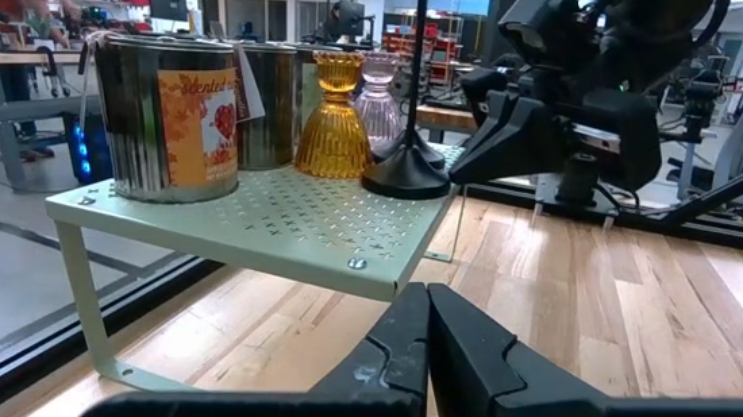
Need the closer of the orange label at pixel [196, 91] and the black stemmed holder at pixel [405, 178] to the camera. orange label
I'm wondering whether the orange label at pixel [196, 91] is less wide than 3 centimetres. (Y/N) N
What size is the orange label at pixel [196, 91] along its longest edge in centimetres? 6.6
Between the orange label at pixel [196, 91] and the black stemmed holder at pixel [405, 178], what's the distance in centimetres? 14.2
